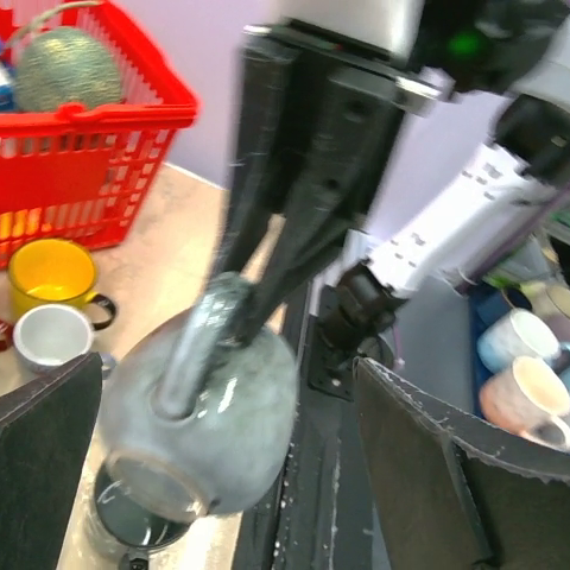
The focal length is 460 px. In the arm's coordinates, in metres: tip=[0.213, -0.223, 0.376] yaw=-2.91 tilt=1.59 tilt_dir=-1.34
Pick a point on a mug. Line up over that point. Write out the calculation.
Mug: at (220, 410)
Going straight down, the gripper lands at: (184, 437)
Offset right in the picture ≈ 0.013 m
Offset up in the picture ≈ 0.011 m
Picture right, in the arm's axes = (cos(yaw), sin(yaw)) = (cos(-2.91), sin(-2.91)) = (-0.973, -0.230)
Picture up, in the arm's axes = (-sin(yaw), cos(yaw)) = (0.230, -0.973)
Move = offset right × picture right + offset up × picture up = 0.013 × (-0.973, -0.230) + 0.011 × (0.230, -0.973) = (-0.010, -0.014) m
Target = tip + move = (0.213, -0.223) + (-0.010, -0.014) = (0.203, -0.237) m
Length of the move = √((-0.010)² + (-0.014)²) = 0.017 m
Lined up before moving (within 0.02 m)? 0.017 < 0.02, so yes
